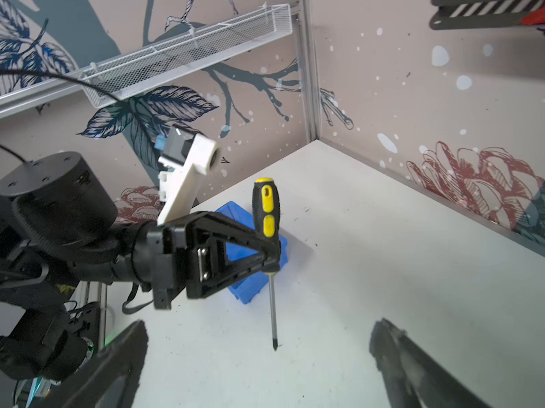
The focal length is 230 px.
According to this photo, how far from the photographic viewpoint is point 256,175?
0.706 metres

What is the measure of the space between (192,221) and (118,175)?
0.523 metres

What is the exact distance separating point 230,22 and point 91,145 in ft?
1.403

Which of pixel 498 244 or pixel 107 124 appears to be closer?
pixel 498 244

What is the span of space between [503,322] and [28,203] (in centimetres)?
54.8

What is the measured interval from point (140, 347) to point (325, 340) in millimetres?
332

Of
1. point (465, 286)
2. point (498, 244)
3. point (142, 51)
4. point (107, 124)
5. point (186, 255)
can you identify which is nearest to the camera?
point (186, 255)

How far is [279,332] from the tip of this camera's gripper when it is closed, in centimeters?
32.1

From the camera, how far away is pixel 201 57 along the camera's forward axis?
522 mm

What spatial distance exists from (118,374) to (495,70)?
0.551 m

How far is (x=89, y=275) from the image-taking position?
0.214 metres

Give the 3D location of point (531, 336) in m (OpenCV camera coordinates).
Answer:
(0.335, 0.161, 0.316)

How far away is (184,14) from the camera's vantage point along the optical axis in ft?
1.634

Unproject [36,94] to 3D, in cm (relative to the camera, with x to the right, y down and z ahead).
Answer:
(-46.9, -20.4, 42.8)

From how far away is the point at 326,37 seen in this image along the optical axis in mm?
603

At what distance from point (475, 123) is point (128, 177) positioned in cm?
77.5

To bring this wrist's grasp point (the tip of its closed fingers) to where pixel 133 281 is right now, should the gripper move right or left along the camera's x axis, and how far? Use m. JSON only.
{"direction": "left", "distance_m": 0.128}

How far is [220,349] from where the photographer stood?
1.238 ft

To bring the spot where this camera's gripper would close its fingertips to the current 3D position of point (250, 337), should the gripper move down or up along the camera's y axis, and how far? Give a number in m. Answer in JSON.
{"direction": "down", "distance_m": 0.158}

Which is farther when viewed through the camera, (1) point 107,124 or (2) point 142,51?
(1) point 107,124

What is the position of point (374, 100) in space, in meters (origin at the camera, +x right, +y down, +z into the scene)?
(0.249, -0.238, 0.571)

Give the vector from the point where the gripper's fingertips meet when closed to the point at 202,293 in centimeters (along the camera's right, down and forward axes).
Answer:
(-5.7, 2.6, 10.8)

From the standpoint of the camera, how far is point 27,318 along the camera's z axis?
0.305 metres

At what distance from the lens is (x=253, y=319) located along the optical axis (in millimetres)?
401

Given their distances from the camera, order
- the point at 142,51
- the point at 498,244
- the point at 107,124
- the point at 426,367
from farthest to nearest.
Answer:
1. the point at 107,124
2. the point at 142,51
3. the point at 498,244
4. the point at 426,367

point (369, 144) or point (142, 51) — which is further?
point (369, 144)

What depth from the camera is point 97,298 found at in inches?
19.76
